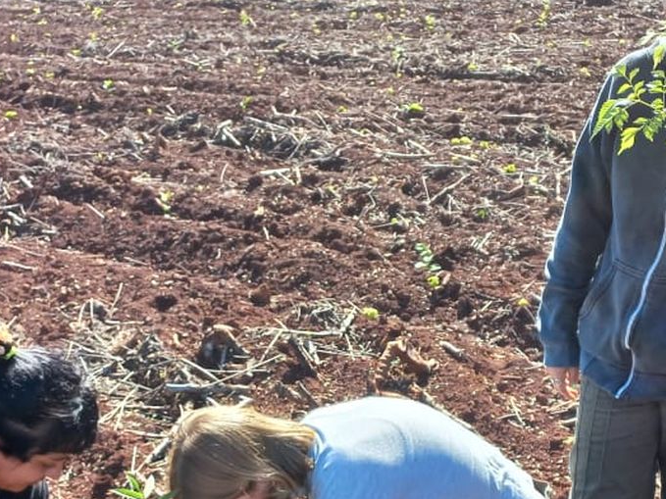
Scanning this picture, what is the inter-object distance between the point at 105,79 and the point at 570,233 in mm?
7268

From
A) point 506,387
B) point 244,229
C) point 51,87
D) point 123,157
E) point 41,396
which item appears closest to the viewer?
point 41,396

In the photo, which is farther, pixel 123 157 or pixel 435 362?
pixel 123 157

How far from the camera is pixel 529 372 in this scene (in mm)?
4565

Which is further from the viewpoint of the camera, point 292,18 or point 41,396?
point 292,18

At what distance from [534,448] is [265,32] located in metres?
8.80

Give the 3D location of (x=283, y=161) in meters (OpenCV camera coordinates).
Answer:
(-0.33, -0.58, 7.20)

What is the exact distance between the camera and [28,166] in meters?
6.99

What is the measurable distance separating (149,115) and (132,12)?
20.1 ft

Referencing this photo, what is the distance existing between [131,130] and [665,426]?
5.89 m

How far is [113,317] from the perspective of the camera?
4922 mm

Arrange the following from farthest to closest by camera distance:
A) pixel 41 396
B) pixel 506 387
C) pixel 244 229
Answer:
pixel 244 229
pixel 506 387
pixel 41 396

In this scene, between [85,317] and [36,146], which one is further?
[36,146]

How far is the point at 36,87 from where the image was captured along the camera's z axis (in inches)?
361

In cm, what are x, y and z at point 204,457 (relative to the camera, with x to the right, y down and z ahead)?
(-29, 46, 232)

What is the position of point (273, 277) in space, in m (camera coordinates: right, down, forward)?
(-0.30, 0.15, 5.36)

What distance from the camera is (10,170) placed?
22.7 ft

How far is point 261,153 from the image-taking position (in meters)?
7.35

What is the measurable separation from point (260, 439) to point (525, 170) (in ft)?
16.3

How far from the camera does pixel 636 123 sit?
2.43 m

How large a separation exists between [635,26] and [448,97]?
422 centimetres

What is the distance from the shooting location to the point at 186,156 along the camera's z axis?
7.29 meters

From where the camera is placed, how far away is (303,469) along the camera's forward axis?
2426 millimetres
